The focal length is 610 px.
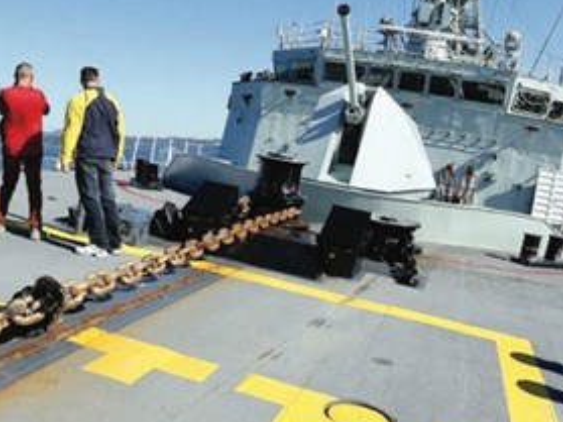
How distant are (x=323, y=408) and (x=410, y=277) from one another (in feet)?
11.5

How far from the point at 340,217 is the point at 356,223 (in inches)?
9.1

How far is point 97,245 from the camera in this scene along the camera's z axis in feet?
21.1

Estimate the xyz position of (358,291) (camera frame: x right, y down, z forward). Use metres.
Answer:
(0.80, 0.81, 6.34)

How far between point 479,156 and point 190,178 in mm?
6386

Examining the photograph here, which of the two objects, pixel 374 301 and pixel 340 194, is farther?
pixel 340 194

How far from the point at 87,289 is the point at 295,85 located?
9.73 metres

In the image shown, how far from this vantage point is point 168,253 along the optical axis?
17.2ft

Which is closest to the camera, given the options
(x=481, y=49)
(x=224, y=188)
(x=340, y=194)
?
(x=224, y=188)

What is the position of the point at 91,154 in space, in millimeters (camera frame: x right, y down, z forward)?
(-1848, -571, 5903)

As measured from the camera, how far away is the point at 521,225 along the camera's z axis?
32.5 ft

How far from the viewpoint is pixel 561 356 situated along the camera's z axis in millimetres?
5270

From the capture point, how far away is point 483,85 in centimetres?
1278

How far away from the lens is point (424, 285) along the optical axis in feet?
23.1

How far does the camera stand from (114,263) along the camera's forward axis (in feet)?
20.0

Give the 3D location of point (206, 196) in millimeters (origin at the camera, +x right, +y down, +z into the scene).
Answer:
(-896, -196, 7348)

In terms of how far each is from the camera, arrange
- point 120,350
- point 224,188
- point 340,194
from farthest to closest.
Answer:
point 340,194 → point 224,188 → point 120,350

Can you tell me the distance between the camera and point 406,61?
12.9 m

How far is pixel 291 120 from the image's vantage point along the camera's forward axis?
1310 centimetres

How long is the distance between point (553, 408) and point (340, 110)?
6.33m

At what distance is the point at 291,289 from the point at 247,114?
878 cm

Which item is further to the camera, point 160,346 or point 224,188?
point 224,188

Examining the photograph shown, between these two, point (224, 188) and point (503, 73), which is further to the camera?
point (503, 73)
